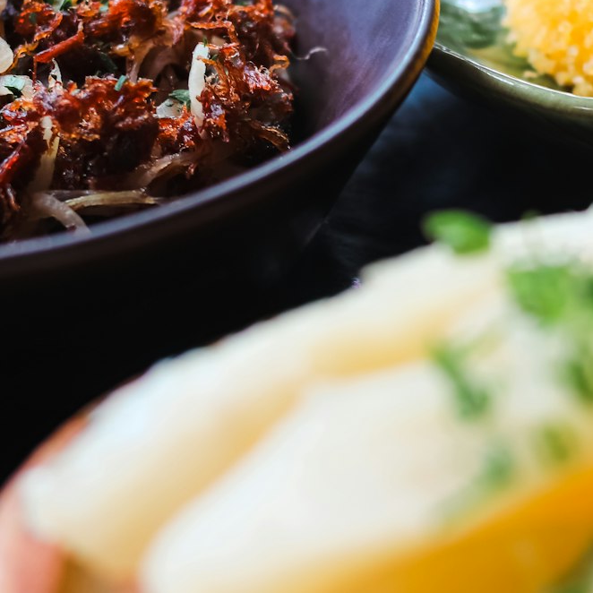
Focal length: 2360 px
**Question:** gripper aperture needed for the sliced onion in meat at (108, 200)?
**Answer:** 4 millimetres.

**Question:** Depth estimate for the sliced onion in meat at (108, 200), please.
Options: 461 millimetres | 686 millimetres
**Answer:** 461 millimetres

